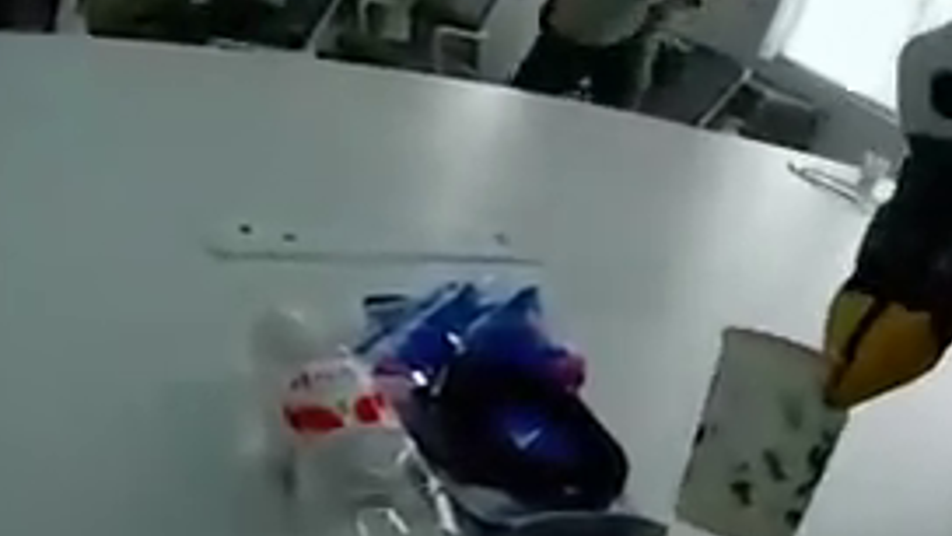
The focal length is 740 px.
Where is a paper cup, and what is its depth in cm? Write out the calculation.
Location: (764, 439)
Edges: (701, 423), (829, 461)
Span in the image = sqrt((829 - 701)^2 + (461 - 423)^2) = 134 px
Physical span: about 5.4 cm
Distance = focal length * physical span / span in the image = 740 * 5.4 / 134 = 29.8 cm
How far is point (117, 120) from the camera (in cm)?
59.3
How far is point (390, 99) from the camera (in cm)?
93.6
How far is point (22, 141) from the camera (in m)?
0.495
